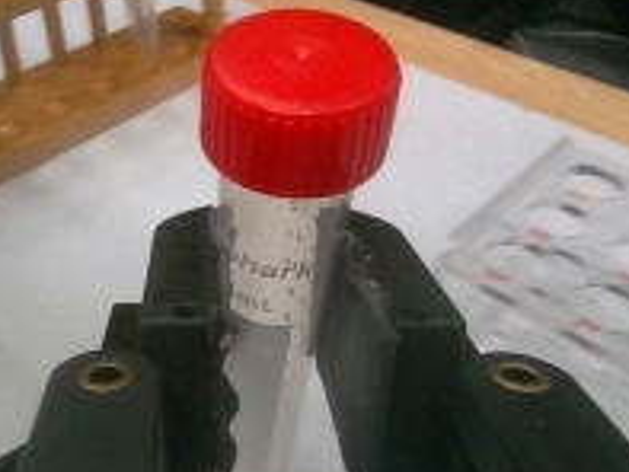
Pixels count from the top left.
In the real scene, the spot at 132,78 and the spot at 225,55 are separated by 33.7 centimeters, point to point.
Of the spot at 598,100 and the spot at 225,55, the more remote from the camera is the spot at 598,100.
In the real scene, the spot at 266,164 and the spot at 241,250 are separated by 1.4 centimeters, point to point.
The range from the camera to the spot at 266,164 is 6.2 centimeters.
